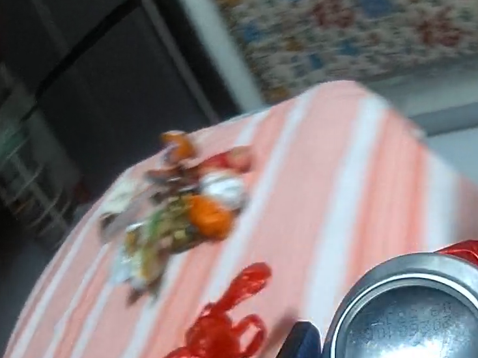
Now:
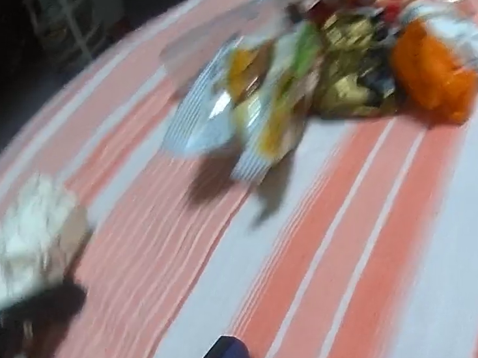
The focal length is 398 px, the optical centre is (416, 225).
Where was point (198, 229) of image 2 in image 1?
[132, 316]
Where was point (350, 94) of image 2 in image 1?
[182, 238]
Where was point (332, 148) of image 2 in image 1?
[179, 266]
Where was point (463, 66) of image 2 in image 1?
[222, 209]
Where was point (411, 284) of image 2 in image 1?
[195, 313]
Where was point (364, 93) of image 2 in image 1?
[187, 236]
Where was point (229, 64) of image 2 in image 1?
[125, 242]
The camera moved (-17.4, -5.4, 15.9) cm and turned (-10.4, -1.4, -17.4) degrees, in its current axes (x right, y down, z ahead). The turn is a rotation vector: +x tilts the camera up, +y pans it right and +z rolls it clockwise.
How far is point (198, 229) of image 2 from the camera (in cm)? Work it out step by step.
Same point in image 1: (132, 316)
Lens distortion: too large to triangulate
Depth by eye ≈ 15.3 cm
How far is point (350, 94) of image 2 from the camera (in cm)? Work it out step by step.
Same point in image 1: (182, 238)
Lens distortion: too large to triangulate
Depth by eye ≈ 17.8 cm
